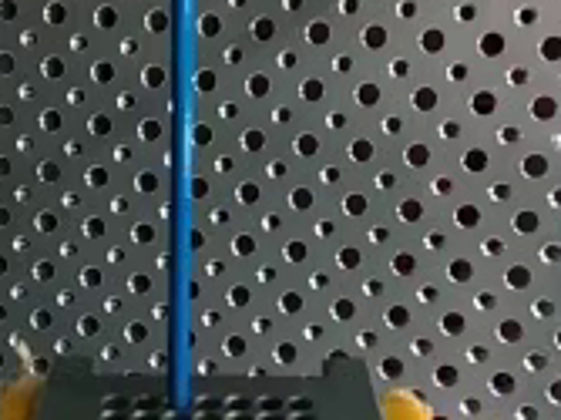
Prompt: What distance separates point 159,189 from the camera?
Response: 38.6 cm

Prompt: what is distance of point 519,92 to the camera
Response: 36.4 cm

Prompt: Please report the distance between the lens and point 529,314.
Response: 37.3 cm

Prompt: How far does the camera sit from point 253,62?
Response: 37.5 cm

